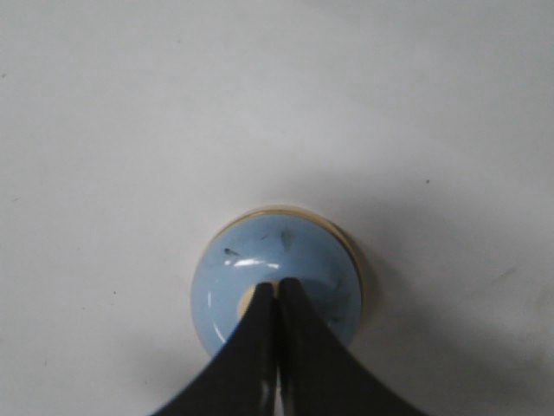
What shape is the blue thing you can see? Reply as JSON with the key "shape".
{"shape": "round"}

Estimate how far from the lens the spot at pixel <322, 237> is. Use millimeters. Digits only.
140

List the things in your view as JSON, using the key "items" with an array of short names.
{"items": ["round blue object", "black gripper", "white surface"]}

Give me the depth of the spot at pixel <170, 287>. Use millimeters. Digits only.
172

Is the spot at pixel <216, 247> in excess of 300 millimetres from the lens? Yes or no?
no

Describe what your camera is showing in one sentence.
A round, glossy blue object with a tan rim sits on a speckled white surface, with the dark tip of a gripper reaching over it from the bottom of the view.

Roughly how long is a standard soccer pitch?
A standard soccer pitch is about 105 metres long.

